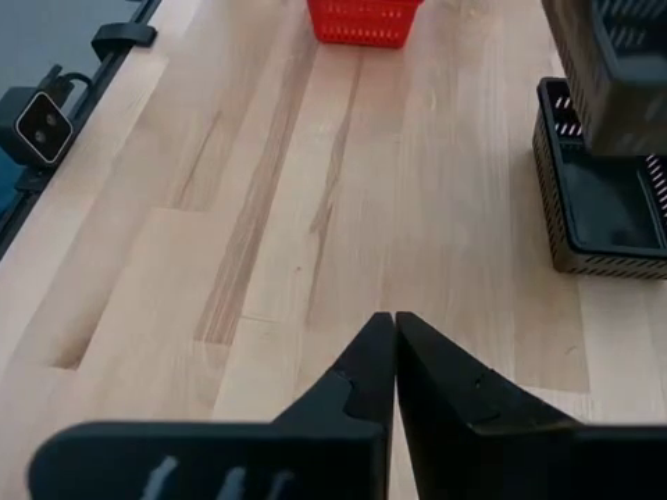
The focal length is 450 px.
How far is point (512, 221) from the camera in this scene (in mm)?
341

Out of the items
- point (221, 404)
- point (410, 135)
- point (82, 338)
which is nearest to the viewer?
point (221, 404)

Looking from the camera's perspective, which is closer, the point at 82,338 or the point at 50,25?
the point at 82,338

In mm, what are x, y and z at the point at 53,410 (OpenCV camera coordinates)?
(-170, 98, 277)

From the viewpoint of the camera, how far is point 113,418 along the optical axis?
0.274 metres

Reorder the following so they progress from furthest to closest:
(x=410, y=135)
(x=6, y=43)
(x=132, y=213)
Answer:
1. (x=6, y=43)
2. (x=410, y=135)
3. (x=132, y=213)

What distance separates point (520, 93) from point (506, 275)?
195 millimetres

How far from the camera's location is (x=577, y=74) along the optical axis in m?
0.192

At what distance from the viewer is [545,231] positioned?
13.25 inches

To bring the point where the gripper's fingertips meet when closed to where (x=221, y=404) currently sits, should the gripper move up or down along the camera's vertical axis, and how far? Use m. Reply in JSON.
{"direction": "down", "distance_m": 0.075}

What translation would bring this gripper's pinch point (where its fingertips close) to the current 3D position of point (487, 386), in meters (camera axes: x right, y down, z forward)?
(0.008, 0.001, -0.042)

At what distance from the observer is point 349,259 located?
12.86 inches

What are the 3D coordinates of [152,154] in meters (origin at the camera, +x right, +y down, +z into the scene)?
(-0.150, -0.079, 0.379)

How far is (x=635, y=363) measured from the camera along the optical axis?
0.285 metres

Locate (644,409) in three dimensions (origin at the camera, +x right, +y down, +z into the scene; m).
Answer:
(0.193, 0.099, 0.270)

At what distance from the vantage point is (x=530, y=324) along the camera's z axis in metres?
0.299

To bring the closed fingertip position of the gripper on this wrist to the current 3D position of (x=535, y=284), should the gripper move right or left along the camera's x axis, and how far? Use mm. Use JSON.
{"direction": "right", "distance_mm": 129}

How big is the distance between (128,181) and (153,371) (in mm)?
161

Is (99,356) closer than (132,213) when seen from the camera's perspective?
Yes

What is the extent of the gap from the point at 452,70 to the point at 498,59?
0.051m

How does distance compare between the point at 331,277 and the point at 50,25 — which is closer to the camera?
the point at 331,277

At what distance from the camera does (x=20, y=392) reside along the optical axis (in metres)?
0.283

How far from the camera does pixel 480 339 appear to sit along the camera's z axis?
29.5cm

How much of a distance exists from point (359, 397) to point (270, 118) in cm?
36.7

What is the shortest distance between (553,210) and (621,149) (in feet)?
0.439

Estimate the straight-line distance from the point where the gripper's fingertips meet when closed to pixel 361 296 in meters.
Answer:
0.204

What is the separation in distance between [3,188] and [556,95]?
2.490 feet
